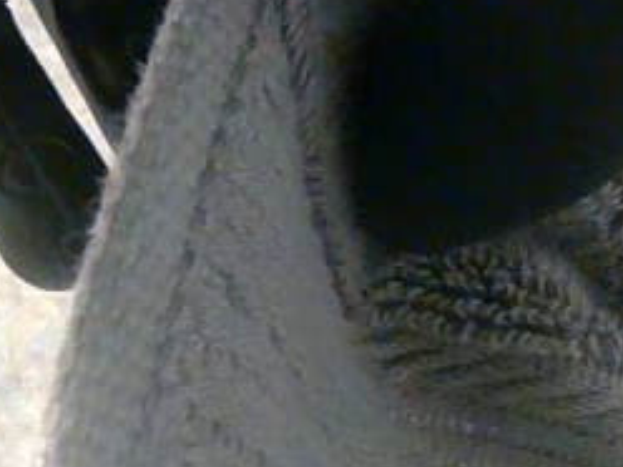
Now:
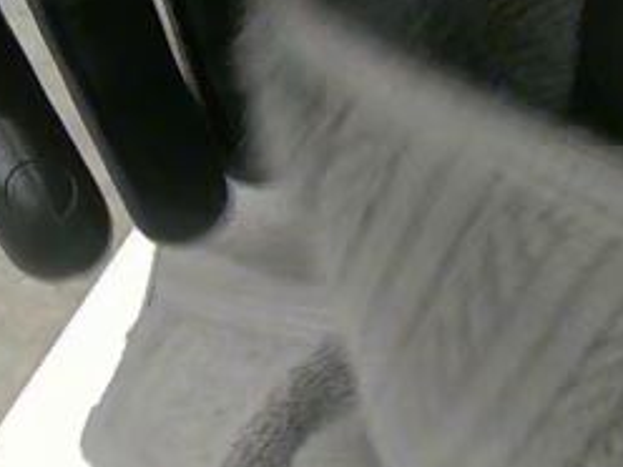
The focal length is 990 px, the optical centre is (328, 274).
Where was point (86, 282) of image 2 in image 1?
out of view
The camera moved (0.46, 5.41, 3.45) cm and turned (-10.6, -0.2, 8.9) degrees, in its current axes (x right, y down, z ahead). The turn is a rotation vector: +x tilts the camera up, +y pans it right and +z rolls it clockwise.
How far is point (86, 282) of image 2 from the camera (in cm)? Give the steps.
In image 1: out of view, so can't triangulate
Depth ≈ 62.9 cm
